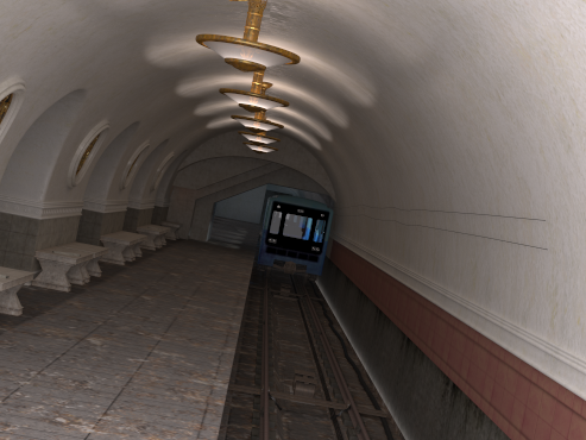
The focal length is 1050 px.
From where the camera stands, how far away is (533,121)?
7.93 meters

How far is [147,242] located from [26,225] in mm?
12158

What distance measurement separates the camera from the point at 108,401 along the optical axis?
891 cm

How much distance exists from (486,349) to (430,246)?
4.32 m

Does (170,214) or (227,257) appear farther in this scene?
(170,214)

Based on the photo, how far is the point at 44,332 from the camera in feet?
38.5

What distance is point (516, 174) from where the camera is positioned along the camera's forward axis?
9075mm

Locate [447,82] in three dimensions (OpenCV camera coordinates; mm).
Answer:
(1465, -1301, 9917)

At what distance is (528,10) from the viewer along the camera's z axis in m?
6.54

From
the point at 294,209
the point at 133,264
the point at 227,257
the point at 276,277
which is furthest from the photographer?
the point at 276,277

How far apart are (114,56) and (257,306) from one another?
1577 centimetres

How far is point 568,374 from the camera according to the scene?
25.1 ft

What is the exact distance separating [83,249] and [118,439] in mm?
10149

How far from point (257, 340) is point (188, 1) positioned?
11.3 meters

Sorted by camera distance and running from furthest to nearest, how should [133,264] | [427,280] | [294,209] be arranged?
[294,209] > [133,264] > [427,280]

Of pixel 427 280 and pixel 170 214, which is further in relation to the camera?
pixel 170 214

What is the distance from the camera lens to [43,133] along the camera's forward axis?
15.3m

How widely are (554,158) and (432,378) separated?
630 cm

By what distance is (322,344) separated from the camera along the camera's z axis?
2243 centimetres

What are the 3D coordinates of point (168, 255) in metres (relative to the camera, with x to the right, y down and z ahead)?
(-3.14, 0.89, 26.90)

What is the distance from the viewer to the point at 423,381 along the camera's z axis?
1409cm

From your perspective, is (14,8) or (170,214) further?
(170,214)

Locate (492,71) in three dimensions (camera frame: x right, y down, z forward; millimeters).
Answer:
(1578, -1169, 8246)
